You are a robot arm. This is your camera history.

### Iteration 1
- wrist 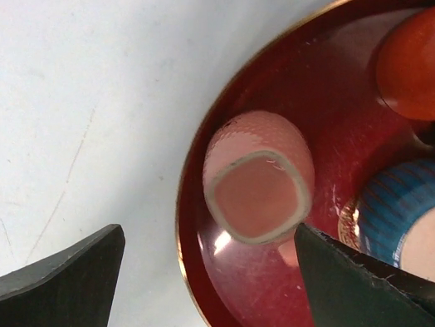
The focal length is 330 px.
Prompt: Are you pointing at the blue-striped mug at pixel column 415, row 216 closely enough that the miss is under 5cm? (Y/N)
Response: N

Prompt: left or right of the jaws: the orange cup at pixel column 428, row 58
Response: right


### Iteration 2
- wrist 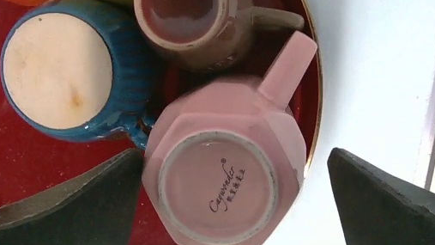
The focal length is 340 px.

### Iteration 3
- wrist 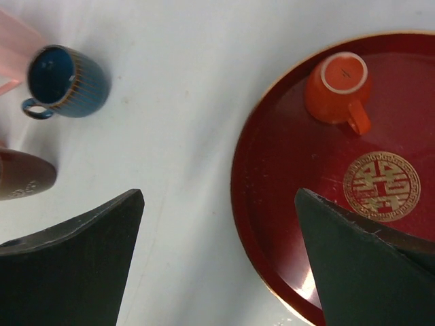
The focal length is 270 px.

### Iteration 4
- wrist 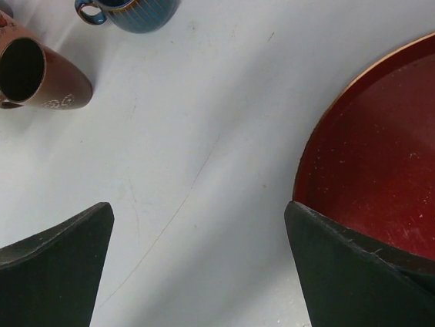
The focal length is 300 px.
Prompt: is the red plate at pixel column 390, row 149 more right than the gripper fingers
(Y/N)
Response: Y

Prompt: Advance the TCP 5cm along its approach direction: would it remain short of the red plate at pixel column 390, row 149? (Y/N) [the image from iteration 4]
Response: Y

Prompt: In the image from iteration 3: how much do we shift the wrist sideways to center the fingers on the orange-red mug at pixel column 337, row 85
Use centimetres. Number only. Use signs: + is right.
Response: 10.5

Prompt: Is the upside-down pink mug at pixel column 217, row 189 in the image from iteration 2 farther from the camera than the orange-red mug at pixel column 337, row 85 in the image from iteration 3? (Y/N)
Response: N

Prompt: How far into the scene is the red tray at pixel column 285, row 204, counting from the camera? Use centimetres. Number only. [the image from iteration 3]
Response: 28.9

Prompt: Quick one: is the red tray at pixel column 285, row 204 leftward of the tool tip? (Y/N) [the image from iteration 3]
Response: N

